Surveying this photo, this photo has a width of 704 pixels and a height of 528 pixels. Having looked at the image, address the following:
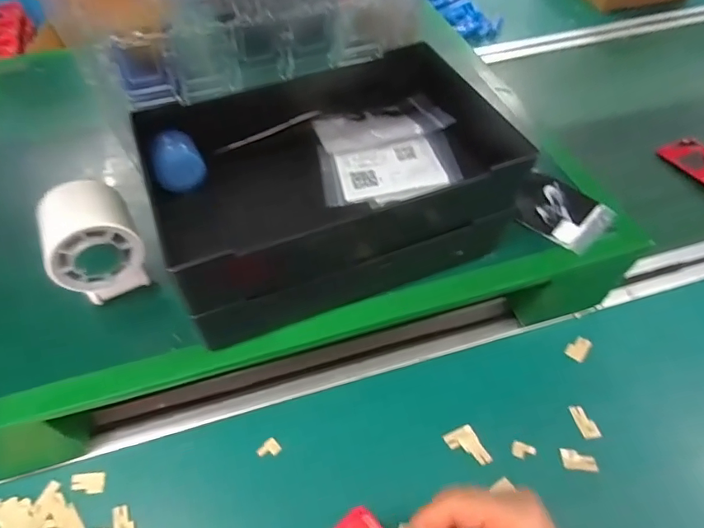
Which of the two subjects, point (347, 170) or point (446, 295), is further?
point (446, 295)

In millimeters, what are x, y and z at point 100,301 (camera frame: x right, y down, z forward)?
(-199, 29, 362)

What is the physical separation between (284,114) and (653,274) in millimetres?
427

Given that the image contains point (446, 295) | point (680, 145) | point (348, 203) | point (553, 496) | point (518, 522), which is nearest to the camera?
point (518, 522)

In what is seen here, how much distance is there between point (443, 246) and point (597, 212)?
6.35 inches

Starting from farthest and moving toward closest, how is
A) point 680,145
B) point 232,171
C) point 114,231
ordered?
point 680,145 → point 232,171 → point 114,231

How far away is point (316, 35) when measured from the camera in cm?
36.7

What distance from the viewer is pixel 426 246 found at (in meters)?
0.385

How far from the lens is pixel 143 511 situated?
1.260ft

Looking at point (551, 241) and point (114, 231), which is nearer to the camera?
point (114, 231)

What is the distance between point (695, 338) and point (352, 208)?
0.791 metres

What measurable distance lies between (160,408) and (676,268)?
0.557 metres

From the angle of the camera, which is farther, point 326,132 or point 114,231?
point 326,132

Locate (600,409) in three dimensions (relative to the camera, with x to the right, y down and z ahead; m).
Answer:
(0.462, 0.272, 0.933)

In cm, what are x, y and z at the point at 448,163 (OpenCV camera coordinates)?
(7.6, -8.1, 38.3)

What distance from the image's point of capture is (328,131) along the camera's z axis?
0.407 meters

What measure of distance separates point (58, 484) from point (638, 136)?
1119 mm

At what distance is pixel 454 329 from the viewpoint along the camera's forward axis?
0.517m

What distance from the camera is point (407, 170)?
1.248 ft

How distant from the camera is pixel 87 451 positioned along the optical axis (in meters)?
0.402

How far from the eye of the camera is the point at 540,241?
421 millimetres

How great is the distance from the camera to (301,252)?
373 millimetres

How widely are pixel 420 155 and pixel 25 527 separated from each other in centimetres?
43.7
